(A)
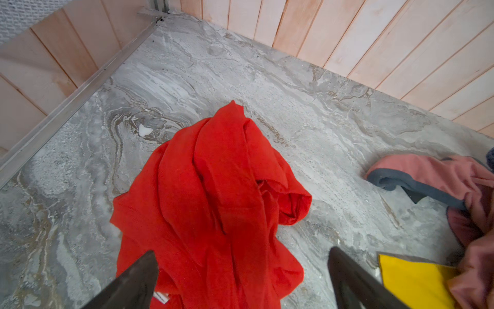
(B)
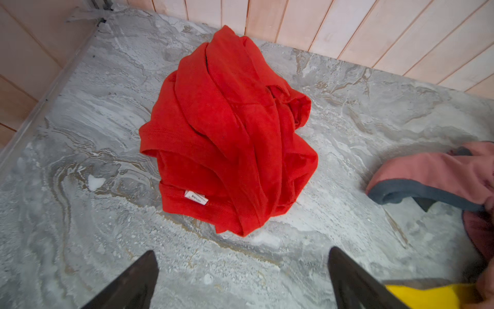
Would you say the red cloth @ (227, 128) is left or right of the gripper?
left
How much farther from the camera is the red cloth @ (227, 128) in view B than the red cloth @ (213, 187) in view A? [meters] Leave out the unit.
0.024
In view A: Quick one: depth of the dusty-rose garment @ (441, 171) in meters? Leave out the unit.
0.291
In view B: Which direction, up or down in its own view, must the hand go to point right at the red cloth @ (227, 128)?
up
